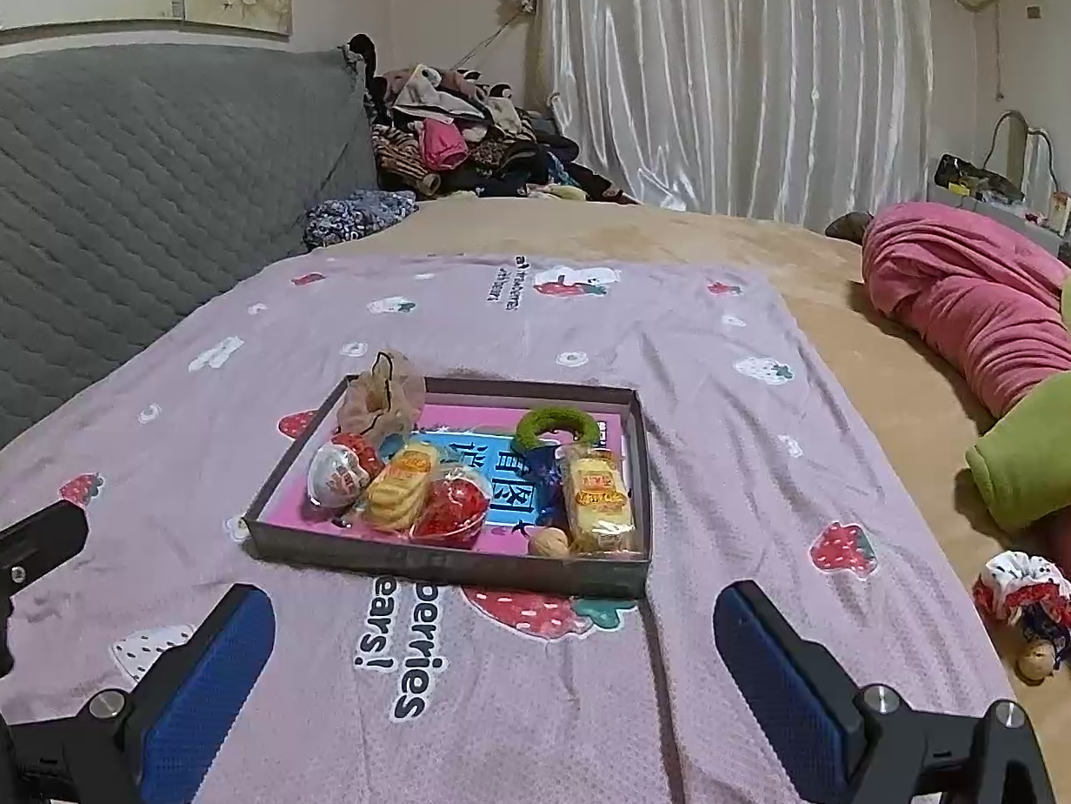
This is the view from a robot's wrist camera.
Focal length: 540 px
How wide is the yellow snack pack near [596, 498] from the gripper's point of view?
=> 44 millimetres
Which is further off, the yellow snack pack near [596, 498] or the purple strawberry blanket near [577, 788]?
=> The yellow snack pack
